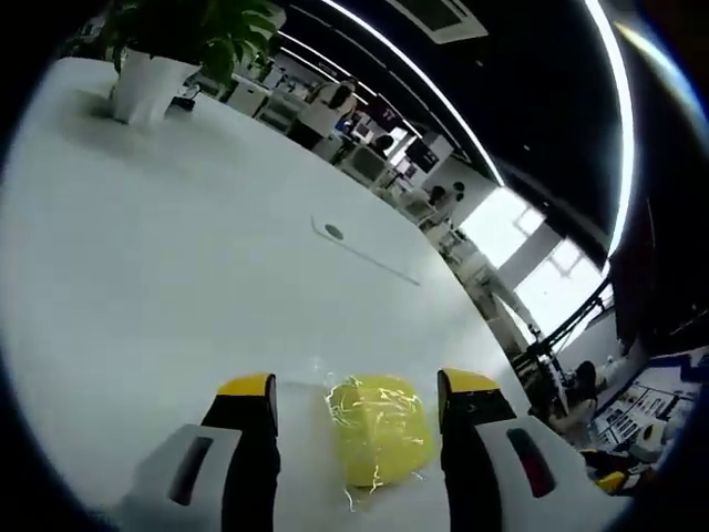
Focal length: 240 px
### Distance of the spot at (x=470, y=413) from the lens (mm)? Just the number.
66

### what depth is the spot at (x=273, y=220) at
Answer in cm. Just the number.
31.6

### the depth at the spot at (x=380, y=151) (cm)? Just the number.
263.1

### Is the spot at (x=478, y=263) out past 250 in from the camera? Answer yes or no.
No

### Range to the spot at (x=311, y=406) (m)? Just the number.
0.158

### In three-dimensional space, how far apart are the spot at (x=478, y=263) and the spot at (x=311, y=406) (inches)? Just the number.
212.9

